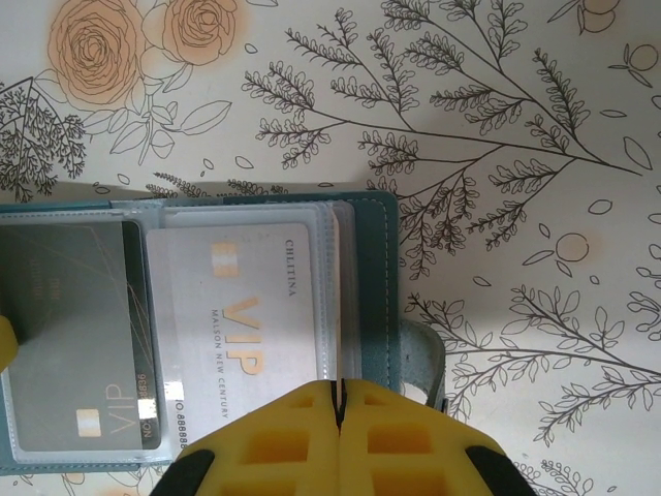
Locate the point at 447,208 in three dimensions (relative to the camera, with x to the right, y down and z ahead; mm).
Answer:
(36, -12, 126)

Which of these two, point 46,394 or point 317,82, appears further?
point 46,394

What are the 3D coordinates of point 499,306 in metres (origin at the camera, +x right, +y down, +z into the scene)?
(0.052, 0.018, 0.127)

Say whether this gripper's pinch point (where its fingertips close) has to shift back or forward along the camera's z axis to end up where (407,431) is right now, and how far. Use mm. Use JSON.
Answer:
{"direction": "back", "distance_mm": 22}

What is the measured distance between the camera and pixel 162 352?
0.140 m

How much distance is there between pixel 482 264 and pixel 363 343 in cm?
4.6

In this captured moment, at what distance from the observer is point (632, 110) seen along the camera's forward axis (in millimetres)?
112

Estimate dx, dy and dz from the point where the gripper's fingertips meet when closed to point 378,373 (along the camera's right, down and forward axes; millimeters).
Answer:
(14, 6, 40)

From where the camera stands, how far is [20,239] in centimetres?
14.2

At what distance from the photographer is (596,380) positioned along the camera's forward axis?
12.4 centimetres

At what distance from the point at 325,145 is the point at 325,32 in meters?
0.035

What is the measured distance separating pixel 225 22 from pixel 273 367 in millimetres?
115

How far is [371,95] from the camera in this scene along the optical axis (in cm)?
12.6

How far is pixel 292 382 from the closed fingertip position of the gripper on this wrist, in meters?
0.042

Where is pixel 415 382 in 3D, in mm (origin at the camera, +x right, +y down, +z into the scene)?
(27, 45, 133)

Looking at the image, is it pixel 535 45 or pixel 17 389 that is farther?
pixel 17 389

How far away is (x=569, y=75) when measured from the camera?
0.114 meters

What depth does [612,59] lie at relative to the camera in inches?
4.39

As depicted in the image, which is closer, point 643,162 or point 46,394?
point 643,162

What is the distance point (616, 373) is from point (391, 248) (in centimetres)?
7.8

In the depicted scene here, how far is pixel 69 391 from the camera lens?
148 mm

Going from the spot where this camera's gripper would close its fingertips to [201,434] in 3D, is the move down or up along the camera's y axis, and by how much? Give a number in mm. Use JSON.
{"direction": "down", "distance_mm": 31}

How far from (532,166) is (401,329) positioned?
6.4 centimetres

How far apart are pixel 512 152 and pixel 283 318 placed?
87 mm

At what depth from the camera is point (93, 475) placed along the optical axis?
16.9 cm
